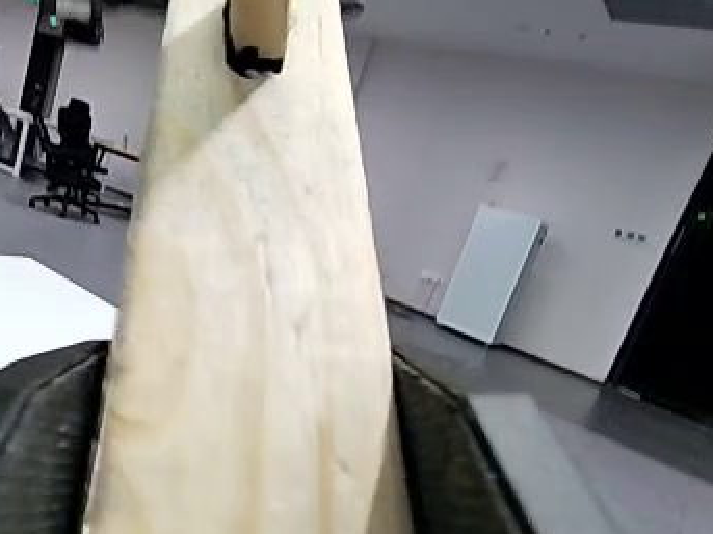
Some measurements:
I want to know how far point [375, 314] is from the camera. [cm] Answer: 9.3 centimeters
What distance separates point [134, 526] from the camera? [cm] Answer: 7.0 centimeters
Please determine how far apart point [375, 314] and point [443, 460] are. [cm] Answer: 2.5 centimeters
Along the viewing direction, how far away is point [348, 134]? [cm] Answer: 11.0 centimeters
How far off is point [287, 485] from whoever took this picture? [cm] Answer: 7.6 centimeters
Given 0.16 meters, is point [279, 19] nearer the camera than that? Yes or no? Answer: Yes
